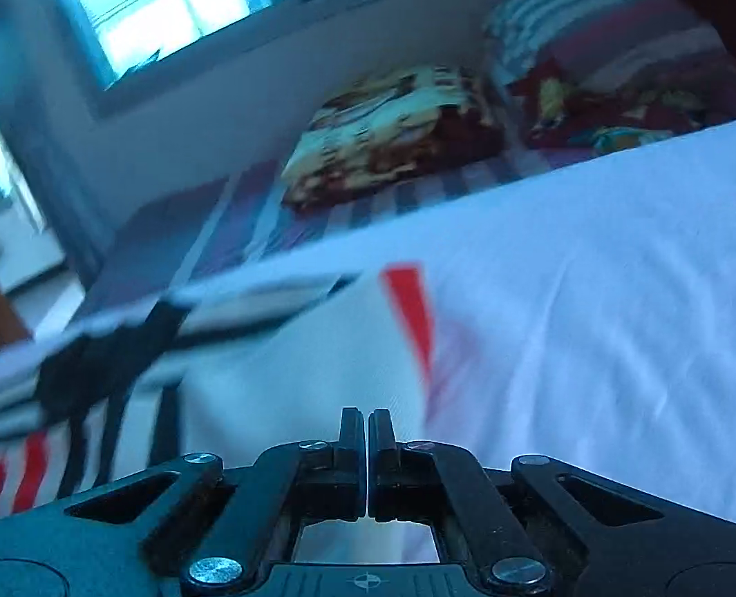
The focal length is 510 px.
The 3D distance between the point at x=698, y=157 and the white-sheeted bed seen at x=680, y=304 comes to sixteen centimetres.
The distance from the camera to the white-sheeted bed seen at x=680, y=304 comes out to twenty centimetres.
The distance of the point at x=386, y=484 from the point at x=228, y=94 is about one hundred seventy-six centimetres.
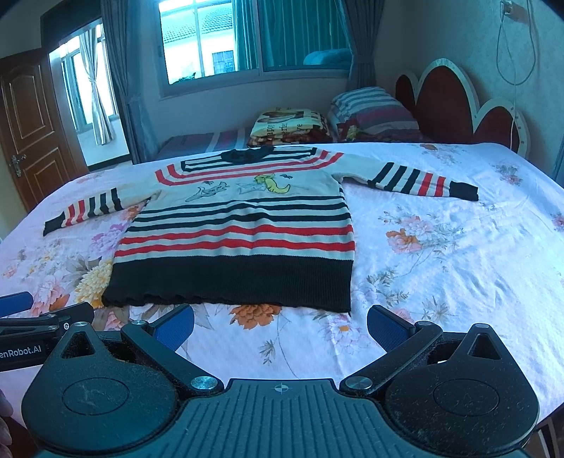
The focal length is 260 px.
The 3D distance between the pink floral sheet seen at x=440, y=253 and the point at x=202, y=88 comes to two hundred thirteen centimetres.
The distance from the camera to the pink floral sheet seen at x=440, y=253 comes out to thirty-seven centimetres.
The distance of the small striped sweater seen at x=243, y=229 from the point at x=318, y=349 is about twenty-five centimetres.
